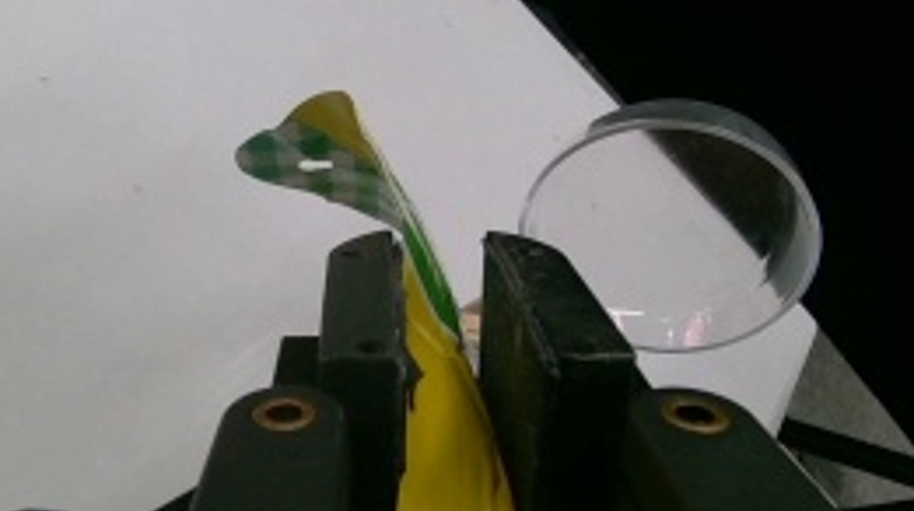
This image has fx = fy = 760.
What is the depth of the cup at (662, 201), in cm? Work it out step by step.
Physical span ≈ 7.7 cm
Edge pixels: (589, 129), (778, 317)
Apparent span = √((778 - 589)² + (317 - 129)²) = 267 px
Depth = focal length × physical span / apparent span = 760 × 7.7 / 267 = 21.9 cm
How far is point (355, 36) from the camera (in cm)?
39.6
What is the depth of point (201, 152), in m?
0.327
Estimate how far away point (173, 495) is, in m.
0.268
